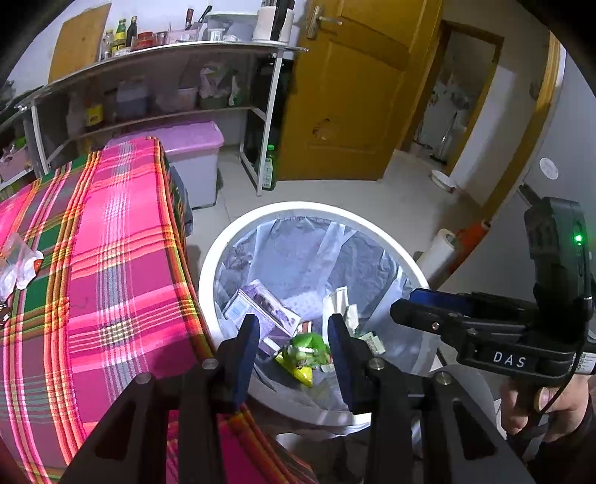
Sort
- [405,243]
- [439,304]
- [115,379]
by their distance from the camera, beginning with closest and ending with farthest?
[115,379]
[439,304]
[405,243]

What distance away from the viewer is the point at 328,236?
11.84 inches

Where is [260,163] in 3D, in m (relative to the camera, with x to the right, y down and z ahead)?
(-0.157, -0.442, 0.973)

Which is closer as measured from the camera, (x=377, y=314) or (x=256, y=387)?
(x=256, y=387)

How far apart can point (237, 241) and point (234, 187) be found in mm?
995

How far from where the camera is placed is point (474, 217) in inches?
64.64

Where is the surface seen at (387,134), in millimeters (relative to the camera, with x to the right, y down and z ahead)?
(595, -808, 1228)

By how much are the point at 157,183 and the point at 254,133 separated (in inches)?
41.10

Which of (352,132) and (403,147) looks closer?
(352,132)

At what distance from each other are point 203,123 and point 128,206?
0.954 metres

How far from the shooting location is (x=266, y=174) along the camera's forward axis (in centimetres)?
106.1

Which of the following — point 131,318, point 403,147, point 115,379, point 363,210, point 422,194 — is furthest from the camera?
point 403,147

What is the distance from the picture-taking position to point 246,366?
83 millimetres

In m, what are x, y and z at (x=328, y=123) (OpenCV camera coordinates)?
(0.173, -0.720, 1.041)

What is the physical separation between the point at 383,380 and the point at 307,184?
128.4 cm

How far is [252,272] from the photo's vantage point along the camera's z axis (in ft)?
0.923

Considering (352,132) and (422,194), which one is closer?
(352,132)

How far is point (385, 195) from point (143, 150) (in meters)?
1.430

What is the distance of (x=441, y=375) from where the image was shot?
6.4cm

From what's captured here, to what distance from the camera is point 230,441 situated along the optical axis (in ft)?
0.291

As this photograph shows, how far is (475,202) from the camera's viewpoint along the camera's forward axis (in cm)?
185.0

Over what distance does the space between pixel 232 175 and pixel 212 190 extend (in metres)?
0.328

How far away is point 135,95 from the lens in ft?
2.098
